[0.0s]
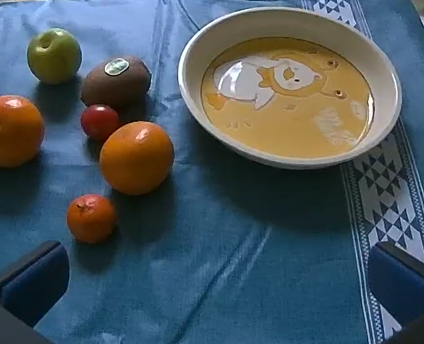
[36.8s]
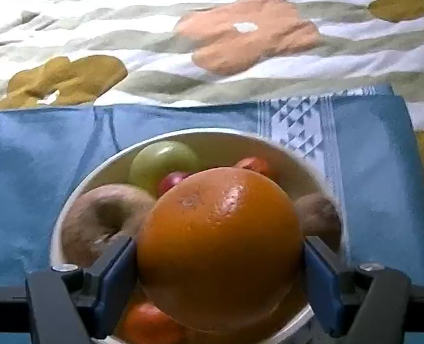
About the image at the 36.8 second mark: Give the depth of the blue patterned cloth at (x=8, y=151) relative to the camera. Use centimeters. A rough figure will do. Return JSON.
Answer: {"answer_cm": 44}
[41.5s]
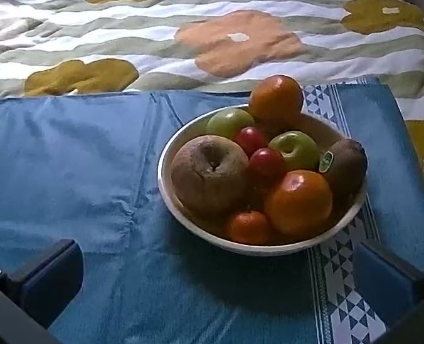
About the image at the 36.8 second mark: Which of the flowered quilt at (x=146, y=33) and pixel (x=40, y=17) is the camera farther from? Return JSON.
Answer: {"answer": "pixel (x=40, y=17)"}
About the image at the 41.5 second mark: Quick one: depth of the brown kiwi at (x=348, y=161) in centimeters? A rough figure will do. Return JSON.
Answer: {"answer_cm": 41}
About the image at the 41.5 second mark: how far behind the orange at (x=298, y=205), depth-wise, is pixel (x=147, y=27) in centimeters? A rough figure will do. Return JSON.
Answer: {"answer_cm": 72}
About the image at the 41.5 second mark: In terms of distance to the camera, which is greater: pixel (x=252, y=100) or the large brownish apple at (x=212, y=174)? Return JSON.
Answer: {"answer": "pixel (x=252, y=100)"}
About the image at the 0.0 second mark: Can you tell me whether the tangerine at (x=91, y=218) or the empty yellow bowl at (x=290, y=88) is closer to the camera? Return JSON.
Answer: {"answer": "tangerine"}
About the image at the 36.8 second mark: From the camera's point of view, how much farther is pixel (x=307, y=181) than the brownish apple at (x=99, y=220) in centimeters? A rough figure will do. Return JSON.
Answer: {"answer_cm": 6}
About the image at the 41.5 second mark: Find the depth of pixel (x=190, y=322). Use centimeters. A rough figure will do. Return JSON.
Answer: {"answer_cm": 37}
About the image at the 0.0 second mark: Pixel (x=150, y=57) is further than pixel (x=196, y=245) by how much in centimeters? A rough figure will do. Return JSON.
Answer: {"answer_cm": 12}
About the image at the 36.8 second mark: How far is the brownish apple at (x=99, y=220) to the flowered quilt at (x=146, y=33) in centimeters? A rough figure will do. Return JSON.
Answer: {"answer_cm": 73}
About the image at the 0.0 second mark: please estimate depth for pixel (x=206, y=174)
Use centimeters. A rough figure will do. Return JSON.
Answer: {"answer_cm": 38}
